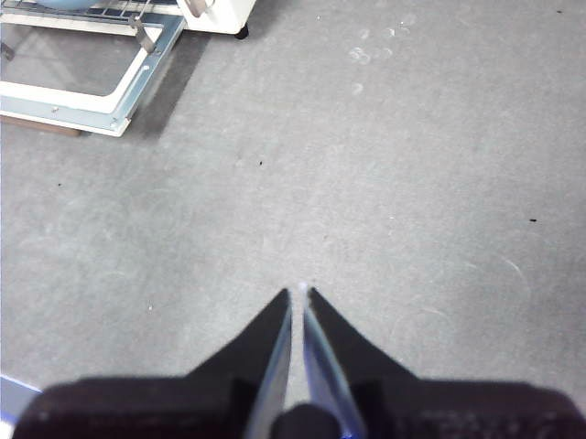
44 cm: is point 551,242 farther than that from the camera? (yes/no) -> No.
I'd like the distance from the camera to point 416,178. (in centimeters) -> About 37.9 cm.
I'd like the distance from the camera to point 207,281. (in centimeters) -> About 37.1 cm.
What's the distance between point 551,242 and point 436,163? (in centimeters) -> About 11.5 cm.
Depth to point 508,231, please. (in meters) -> About 0.346 m.
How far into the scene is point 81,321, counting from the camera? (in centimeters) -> About 37.3 cm.
